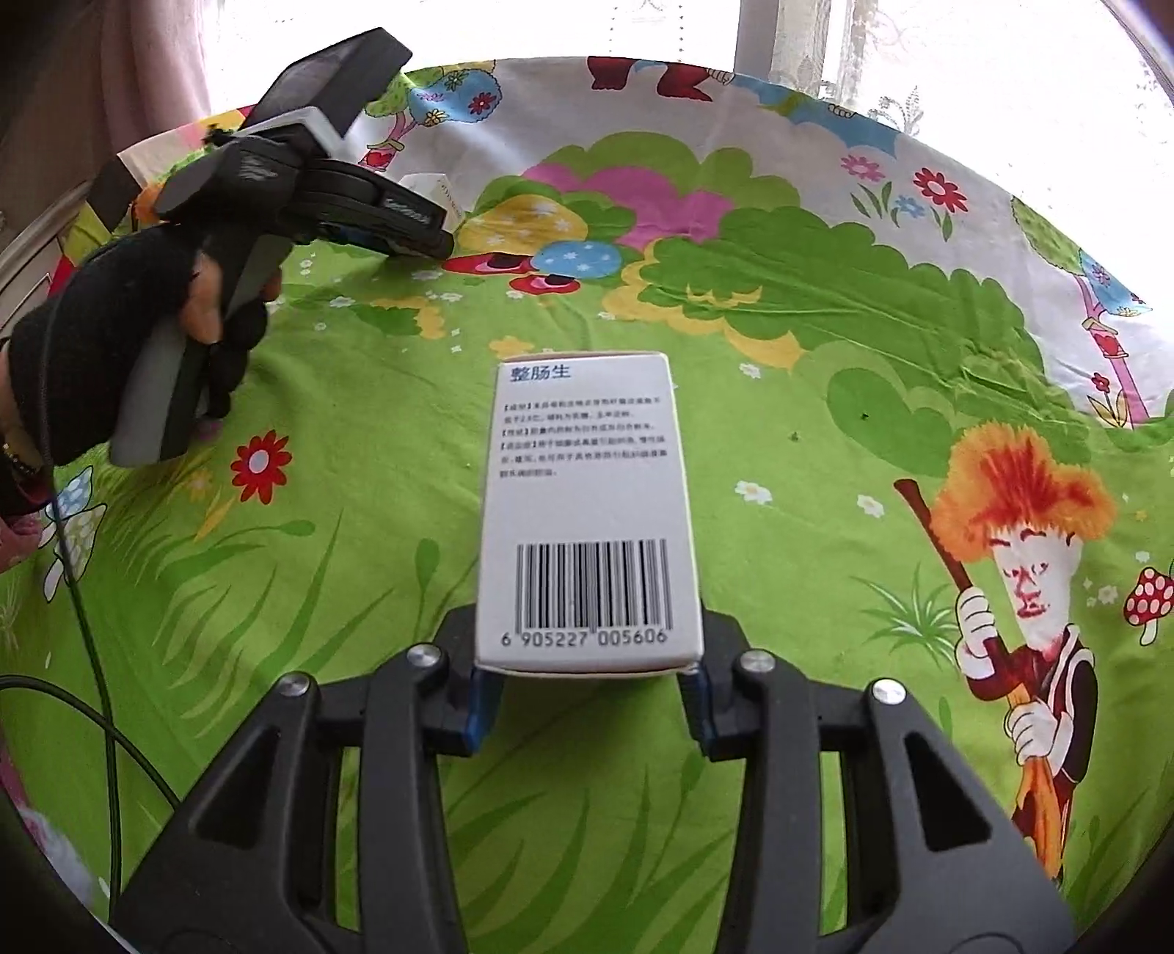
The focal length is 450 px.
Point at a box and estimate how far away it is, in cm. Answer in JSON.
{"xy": [588, 571], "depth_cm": 7.6}
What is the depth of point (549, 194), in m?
0.274
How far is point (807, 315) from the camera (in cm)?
21.1
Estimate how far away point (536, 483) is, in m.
0.085
